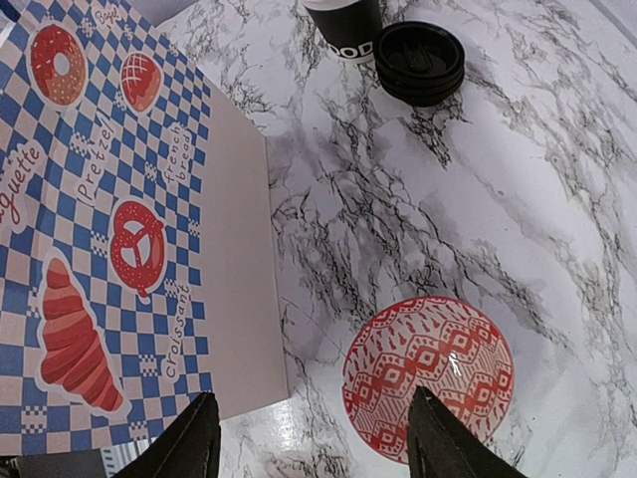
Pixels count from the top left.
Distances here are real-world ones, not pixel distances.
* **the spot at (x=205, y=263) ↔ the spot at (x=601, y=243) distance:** 12.9 inches.
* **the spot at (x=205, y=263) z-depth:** 9.2 inches.
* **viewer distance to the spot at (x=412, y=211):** 11.6 inches.
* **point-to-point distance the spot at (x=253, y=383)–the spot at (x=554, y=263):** 10.5 inches.
